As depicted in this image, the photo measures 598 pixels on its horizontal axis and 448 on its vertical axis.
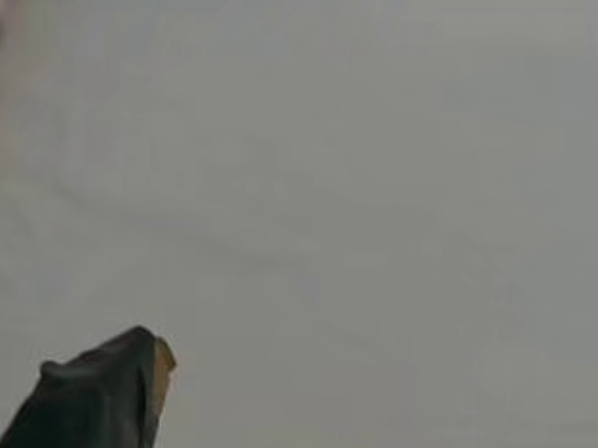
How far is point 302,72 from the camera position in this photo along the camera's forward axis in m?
0.339

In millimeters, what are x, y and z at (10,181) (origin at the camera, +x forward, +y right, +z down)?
(278, -101, -15)

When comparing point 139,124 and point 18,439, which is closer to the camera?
point 18,439

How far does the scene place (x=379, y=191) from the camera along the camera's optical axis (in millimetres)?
281

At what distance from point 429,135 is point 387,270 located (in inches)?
3.15

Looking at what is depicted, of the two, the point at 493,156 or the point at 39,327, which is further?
the point at 493,156

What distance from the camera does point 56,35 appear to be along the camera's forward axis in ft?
1.152

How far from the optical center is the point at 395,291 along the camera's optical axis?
0.243 meters

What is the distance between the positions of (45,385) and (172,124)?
232mm

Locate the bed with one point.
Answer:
[473, 100]

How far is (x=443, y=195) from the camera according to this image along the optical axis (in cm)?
28.0

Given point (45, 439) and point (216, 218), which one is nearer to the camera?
point (45, 439)

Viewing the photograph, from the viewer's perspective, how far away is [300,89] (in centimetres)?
33.0

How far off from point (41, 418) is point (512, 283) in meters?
0.193

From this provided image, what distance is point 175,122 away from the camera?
0.308 meters

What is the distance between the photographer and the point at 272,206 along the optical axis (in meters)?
0.272

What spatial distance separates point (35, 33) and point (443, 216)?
20.1cm

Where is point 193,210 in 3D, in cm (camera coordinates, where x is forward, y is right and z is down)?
(26.9, -3.6, -0.4)
